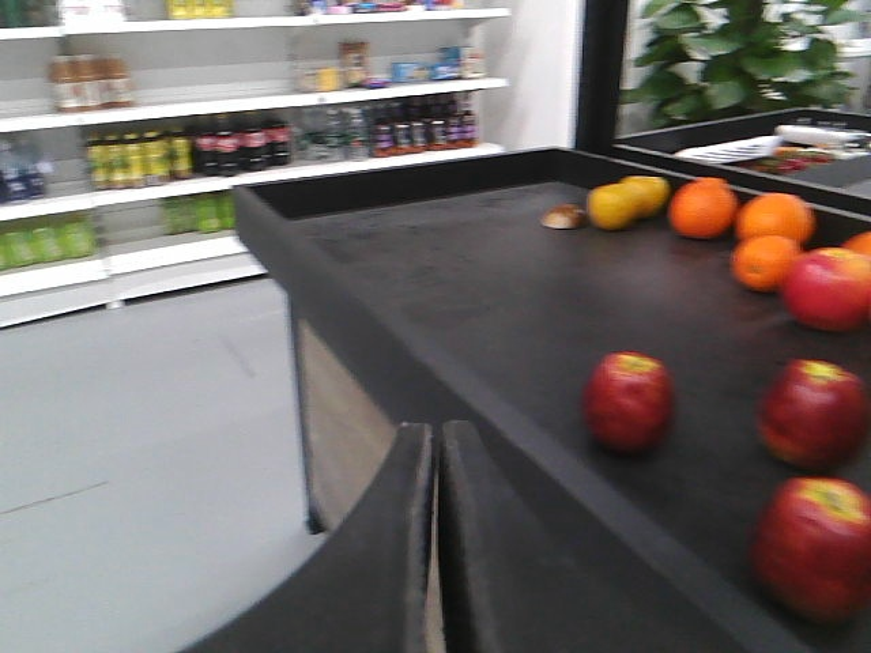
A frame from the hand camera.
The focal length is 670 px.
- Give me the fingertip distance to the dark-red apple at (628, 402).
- The gap is 43.4 centimetres.
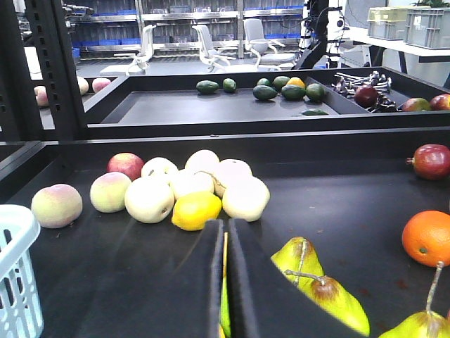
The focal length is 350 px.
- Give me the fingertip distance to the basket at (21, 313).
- The gap is 35.0 centimetres.
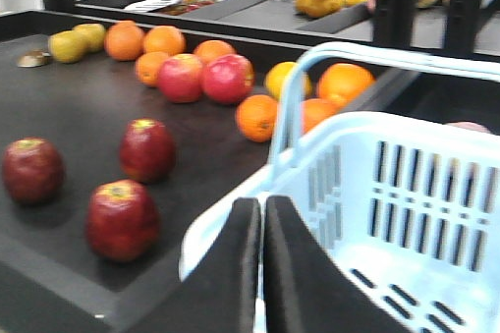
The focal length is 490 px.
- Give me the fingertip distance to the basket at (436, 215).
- The gap is 39.5 centimetres.
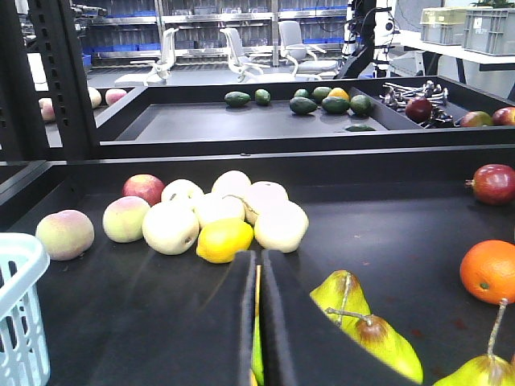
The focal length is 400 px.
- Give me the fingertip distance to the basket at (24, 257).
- The gap is 34.5 centimetres.
